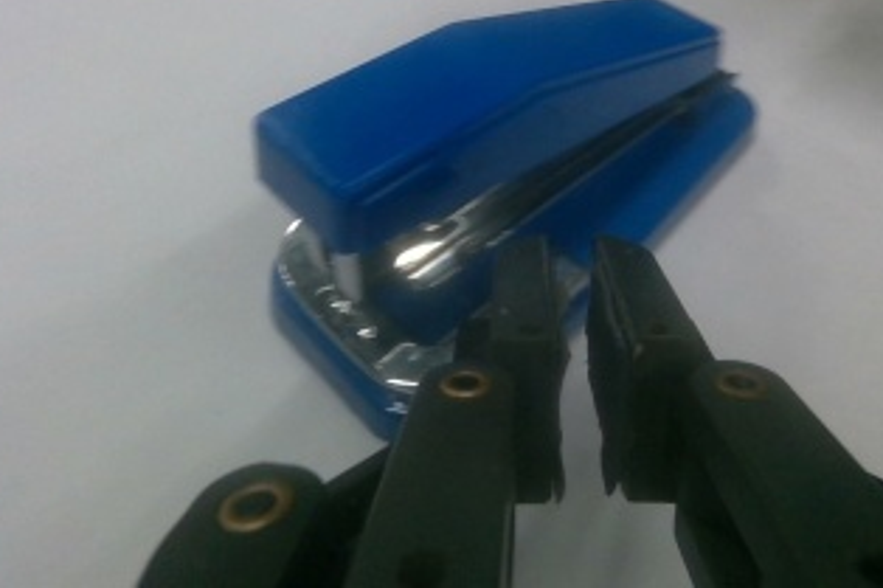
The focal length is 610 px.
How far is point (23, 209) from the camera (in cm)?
14.6
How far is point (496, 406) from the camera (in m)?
0.067
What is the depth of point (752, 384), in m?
0.070
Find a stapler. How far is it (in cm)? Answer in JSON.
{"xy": [544, 122], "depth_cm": 10.8}
